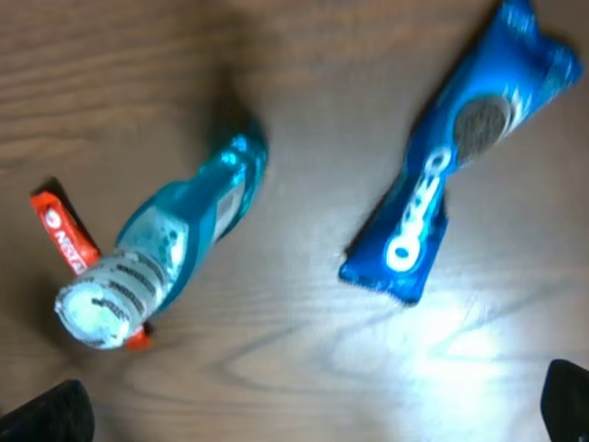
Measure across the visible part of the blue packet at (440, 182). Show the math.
True span: about 18.1 cm
Edges: (368, 287), (542, 36)
Apparent span = sqrt((542 - 368)^2 + (287 - 36)^2) = 305 px
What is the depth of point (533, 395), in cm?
35.4
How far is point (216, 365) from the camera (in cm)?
40.2
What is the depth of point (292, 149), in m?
0.307
